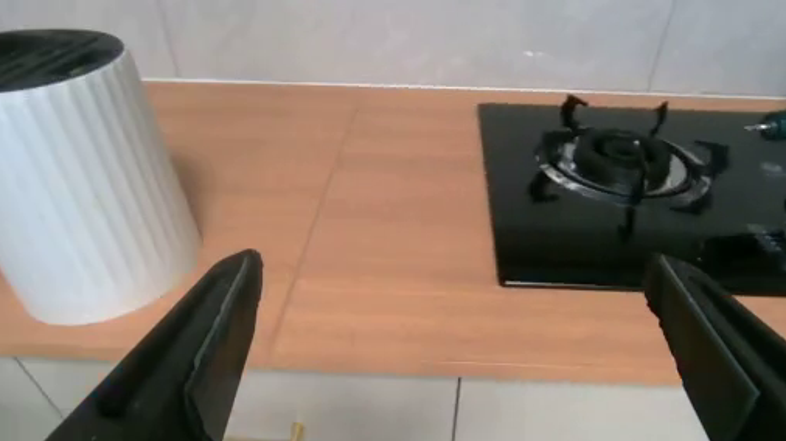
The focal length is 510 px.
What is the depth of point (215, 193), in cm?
57.9
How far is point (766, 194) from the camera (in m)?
0.584
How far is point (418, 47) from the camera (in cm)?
79.9
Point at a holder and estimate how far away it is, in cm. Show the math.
Location: (62, 171)
Endpoints: (2, 34), (110, 317)
Apparent size = √((110 - 2)² + (317 - 34)²) = 303 px
Real size ≈ 23.3 cm
Distance from the camera = focal length · real size / apparent size = 510 · 23.3 / 303 = 39.2 cm
